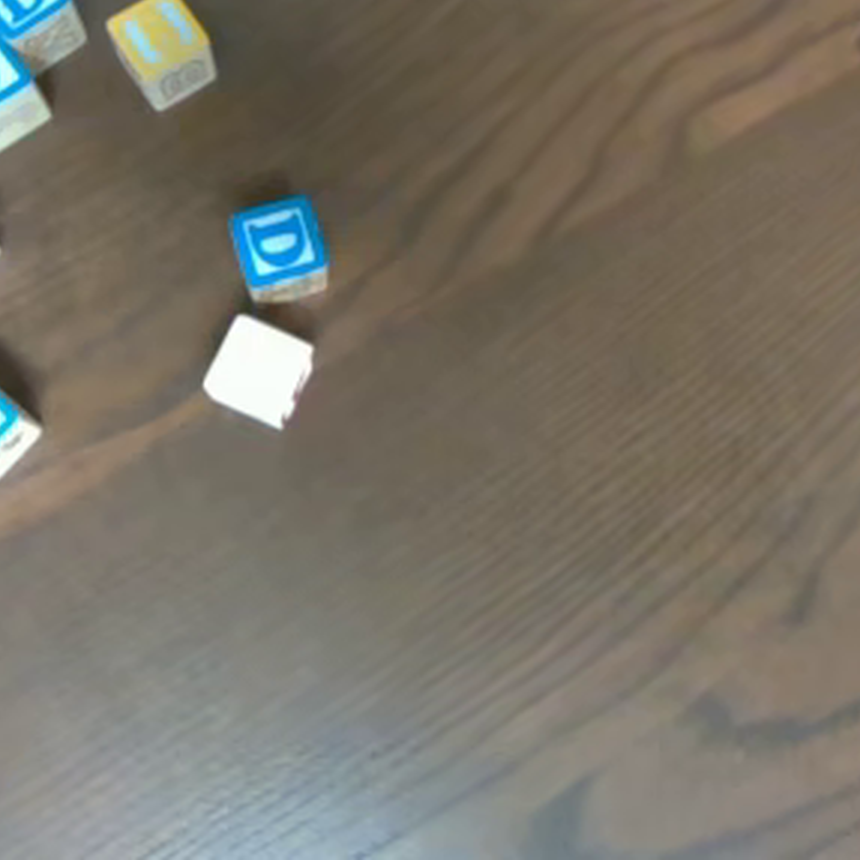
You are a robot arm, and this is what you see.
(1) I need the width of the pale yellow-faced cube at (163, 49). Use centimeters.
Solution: 3.4 centimeters
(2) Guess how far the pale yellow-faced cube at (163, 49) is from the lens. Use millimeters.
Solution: 390 millimeters
